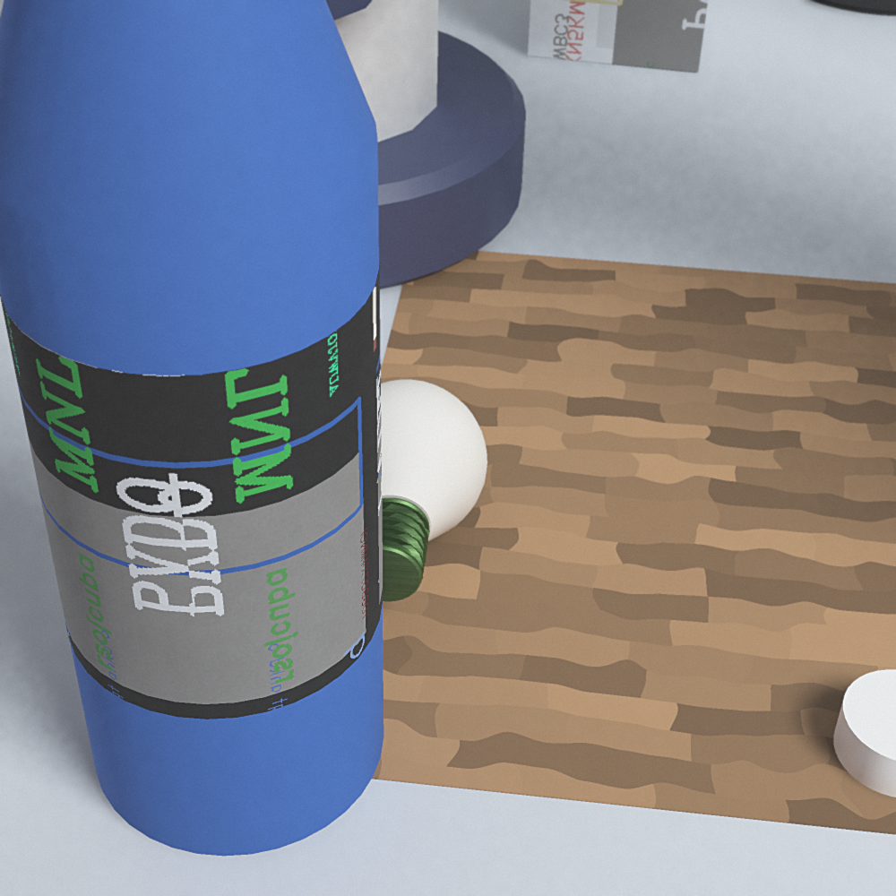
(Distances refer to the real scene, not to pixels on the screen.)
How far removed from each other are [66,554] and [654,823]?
0.128 m

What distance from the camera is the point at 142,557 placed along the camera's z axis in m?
0.240

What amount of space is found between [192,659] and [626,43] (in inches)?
14.96

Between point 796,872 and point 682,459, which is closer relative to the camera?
point 796,872

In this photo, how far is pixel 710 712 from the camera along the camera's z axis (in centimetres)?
31.9

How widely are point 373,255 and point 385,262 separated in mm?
205

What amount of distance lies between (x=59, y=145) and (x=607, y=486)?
0.674 ft

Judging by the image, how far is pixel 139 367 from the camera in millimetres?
216

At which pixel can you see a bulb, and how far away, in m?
[424,476], 0.333 m

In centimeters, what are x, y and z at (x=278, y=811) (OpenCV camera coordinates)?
(-3.2, 6.9, 28.3)

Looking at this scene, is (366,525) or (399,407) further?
(399,407)

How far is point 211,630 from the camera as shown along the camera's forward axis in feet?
0.819

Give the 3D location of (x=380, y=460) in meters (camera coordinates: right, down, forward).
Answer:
(-0.012, 0.002, 0.263)

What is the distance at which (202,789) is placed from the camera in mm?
276

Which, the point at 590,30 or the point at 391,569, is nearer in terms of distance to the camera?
the point at 391,569

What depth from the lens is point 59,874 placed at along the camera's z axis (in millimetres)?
285

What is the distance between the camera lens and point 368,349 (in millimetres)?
239

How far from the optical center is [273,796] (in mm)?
280
